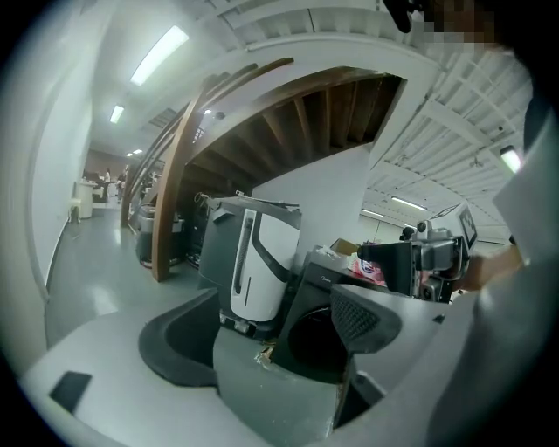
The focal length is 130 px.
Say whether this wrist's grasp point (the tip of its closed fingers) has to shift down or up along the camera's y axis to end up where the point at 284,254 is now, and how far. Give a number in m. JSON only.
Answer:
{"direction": "down", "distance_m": 0.138}

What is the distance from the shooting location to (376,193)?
3626 mm

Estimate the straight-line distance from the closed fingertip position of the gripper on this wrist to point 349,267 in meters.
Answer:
0.684

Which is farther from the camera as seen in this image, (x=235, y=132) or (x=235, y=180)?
(x=235, y=180)

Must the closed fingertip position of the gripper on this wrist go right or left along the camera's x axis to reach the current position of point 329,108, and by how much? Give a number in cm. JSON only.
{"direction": "right", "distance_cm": 48.8}

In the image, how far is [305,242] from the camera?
202.0cm

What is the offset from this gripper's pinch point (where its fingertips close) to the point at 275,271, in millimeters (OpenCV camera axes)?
(-12, 248, 699)

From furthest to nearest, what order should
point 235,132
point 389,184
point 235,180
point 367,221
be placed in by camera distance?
1. point 367,221
2. point 389,184
3. point 235,180
4. point 235,132

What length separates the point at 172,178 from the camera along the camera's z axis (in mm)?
1009

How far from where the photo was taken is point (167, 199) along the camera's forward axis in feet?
3.351

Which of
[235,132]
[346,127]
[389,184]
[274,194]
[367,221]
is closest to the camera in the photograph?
[235,132]

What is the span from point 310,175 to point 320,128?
29.66 inches

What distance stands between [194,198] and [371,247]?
6.007ft

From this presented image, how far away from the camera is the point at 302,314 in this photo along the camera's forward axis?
605 millimetres

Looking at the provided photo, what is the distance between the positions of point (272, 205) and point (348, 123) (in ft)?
4.512

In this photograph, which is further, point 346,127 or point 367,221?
point 367,221

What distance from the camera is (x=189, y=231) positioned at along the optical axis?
1641mm

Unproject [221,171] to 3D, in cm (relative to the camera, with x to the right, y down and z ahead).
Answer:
(-67.1, -65.2, 148.9)

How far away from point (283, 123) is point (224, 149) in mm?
645

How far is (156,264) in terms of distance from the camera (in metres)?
1.047

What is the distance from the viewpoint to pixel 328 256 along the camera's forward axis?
0.820m

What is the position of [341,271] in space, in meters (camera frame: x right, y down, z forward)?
(0.311, 0.224, 0.577)

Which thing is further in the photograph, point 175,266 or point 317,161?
point 317,161

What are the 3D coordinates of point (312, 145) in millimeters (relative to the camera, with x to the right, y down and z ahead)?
(486, -1072, 1593)

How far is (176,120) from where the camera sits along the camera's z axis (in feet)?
3.587

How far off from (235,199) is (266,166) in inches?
42.89

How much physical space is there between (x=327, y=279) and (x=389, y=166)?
2938 millimetres
